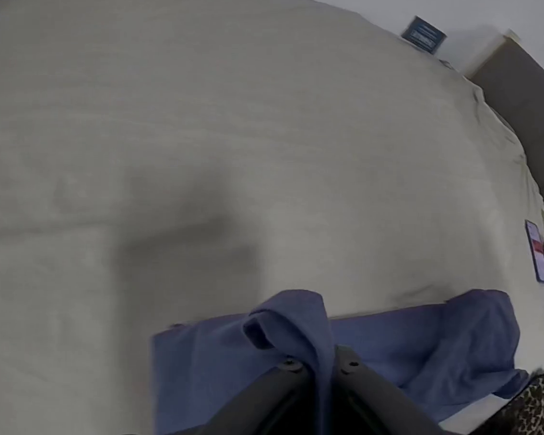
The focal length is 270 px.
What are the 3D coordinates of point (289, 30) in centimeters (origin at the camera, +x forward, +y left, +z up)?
(52.6, -2.0, 42.2)

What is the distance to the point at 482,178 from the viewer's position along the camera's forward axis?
1.574 ft

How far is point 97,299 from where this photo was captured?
0.677 ft

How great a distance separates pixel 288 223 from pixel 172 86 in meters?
0.249

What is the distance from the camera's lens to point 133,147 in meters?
0.283

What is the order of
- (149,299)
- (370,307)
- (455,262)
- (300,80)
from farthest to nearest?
(300,80), (455,262), (370,307), (149,299)

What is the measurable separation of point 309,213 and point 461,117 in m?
0.620

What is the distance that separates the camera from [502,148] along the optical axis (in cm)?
59.6

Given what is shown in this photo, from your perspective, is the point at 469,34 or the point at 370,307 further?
the point at 469,34

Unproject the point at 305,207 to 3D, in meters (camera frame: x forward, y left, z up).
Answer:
(0.311, -0.039, 0.011)

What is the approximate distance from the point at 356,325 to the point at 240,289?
4.71 inches

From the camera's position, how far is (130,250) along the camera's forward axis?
23.5cm

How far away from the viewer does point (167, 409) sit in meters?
0.170

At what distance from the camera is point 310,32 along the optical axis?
0.552 m

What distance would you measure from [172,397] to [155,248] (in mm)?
130

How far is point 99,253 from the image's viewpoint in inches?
8.83

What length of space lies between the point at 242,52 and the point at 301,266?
378 mm

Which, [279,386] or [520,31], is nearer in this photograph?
[279,386]

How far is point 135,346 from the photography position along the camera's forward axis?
0.653 feet

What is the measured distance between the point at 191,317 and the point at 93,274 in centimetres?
10.0

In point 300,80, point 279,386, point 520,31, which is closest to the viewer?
point 279,386

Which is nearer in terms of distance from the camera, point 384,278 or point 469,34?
point 384,278

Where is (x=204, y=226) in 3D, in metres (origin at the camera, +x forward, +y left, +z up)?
(0.267, 0.068, -0.009)
